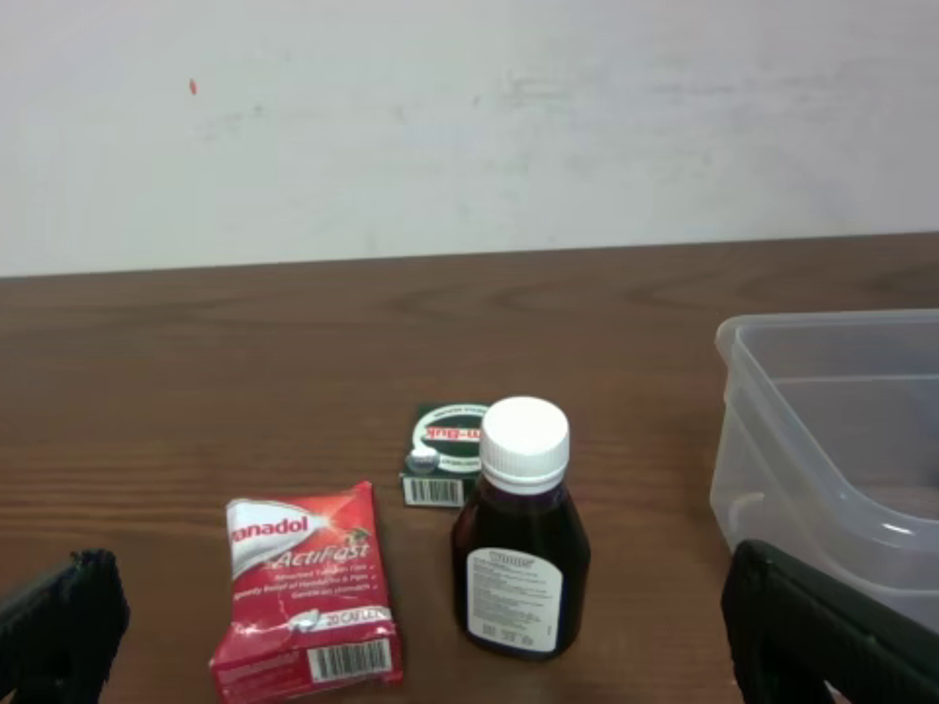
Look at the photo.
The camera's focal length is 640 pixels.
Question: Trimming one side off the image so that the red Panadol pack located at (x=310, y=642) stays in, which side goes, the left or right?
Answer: Right

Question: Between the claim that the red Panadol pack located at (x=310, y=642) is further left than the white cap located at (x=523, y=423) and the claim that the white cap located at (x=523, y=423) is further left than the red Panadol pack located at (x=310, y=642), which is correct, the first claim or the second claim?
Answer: The first claim

